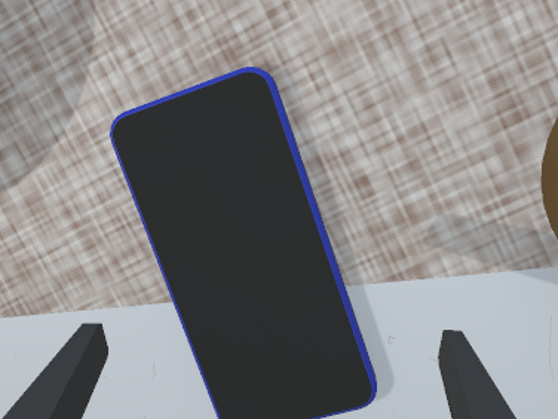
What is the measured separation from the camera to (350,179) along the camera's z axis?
0.205m

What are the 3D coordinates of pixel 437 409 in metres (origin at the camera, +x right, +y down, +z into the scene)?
(0.067, 0.084, 0.218)

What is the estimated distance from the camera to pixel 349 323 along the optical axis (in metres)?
0.208

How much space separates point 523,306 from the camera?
20.4 centimetres

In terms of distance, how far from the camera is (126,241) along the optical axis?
0.226 m

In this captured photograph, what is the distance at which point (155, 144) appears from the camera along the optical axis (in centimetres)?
20.6

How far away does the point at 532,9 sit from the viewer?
182 millimetres

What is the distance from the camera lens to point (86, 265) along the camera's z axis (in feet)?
0.758

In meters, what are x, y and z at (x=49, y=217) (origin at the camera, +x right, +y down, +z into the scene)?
(-0.099, 0.003, 0.229)

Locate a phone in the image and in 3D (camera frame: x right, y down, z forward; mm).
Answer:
(245, 253), at (-13, 17, 209)

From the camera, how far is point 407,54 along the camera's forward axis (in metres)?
0.192
